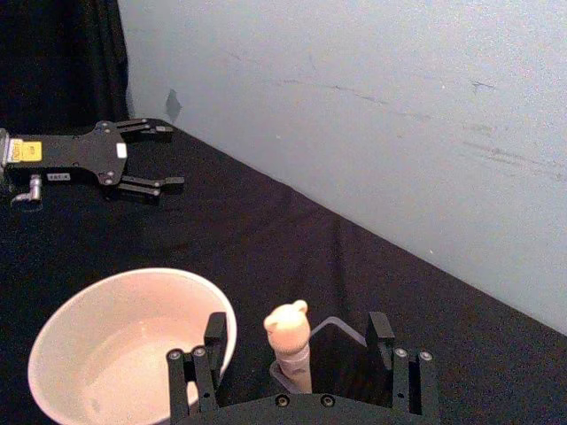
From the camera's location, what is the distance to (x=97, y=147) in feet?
1.10

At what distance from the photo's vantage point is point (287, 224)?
1.622 feet

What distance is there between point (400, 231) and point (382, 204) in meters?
0.04

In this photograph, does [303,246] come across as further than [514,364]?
Yes

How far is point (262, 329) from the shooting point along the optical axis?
339 millimetres

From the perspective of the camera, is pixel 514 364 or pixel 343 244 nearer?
pixel 514 364

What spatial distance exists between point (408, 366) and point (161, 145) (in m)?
0.67

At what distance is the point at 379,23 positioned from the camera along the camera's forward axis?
40.1 cm

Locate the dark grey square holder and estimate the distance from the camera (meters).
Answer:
[330, 328], 0.191 meters

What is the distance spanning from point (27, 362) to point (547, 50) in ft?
1.72

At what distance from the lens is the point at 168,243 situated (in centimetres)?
44.1

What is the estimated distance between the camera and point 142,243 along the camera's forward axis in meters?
0.44

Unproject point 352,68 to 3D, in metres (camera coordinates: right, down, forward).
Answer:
(0.091, -0.185, 0.445)

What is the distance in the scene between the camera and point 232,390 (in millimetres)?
287

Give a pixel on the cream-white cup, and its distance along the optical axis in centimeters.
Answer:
[125,344], 28.8 centimeters

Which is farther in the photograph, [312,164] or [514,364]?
[312,164]

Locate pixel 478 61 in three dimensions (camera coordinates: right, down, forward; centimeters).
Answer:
(19.8, -15.1, 34.5)

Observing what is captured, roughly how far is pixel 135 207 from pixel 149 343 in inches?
10.23

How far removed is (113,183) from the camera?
318mm
